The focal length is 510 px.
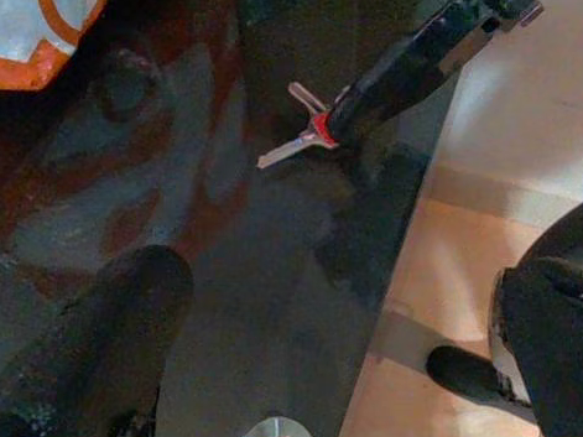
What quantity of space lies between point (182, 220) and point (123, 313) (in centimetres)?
16.6

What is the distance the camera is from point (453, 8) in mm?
170

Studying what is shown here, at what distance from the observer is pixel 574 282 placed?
83 millimetres

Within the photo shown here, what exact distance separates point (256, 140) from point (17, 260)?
12.6cm

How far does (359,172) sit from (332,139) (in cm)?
2.0

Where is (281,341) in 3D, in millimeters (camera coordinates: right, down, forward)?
(-4, 51, 206)

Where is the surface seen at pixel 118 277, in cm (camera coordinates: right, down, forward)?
(-2.8, 0.9, 8.0)

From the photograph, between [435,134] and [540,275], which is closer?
[540,275]

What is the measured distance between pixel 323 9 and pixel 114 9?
4.95 inches

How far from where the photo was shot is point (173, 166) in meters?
0.250

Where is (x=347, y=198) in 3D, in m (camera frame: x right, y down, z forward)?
(0.025, -0.009, 0.230)

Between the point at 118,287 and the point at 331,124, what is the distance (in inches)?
6.59

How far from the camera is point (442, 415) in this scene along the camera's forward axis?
2.684 ft

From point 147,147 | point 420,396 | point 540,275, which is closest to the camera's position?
point 540,275

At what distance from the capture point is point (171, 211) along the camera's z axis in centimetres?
23.9

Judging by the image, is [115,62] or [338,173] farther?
[115,62]

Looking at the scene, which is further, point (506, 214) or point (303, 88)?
point (506, 214)

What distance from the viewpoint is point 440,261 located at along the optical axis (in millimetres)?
968

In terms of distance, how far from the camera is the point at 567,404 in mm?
75

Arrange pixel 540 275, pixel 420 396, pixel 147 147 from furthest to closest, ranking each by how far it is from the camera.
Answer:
1. pixel 420 396
2. pixel 147 147
3. pixel 540 275

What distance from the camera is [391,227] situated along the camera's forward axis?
223 mm

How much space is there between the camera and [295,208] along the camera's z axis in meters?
0.231

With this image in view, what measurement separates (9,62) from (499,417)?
2.743 feet
